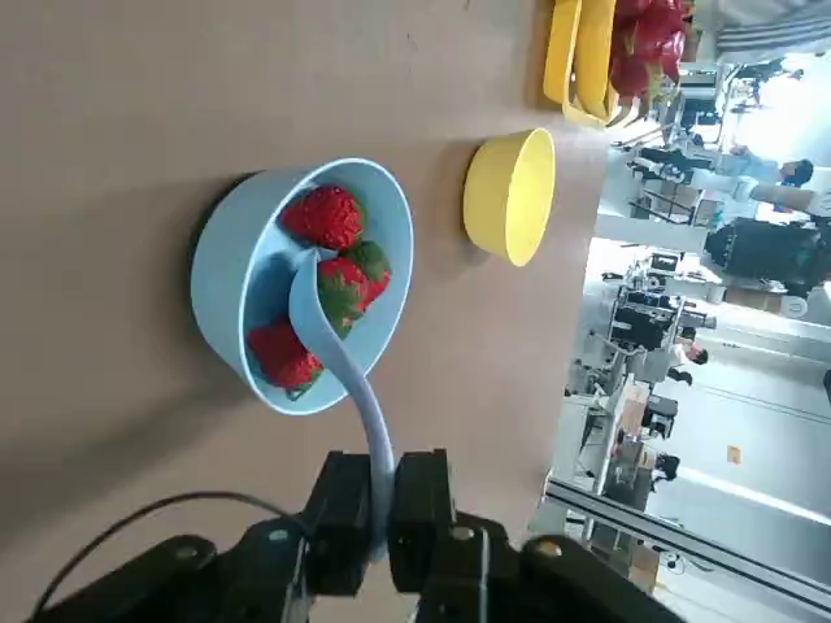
### To pick up the strawberry near 327,219, how wide is it across (inches)? Digits only.
1.3

### distance camera the strawberry near 327,219
Measure in inches. Digits only.
9.3

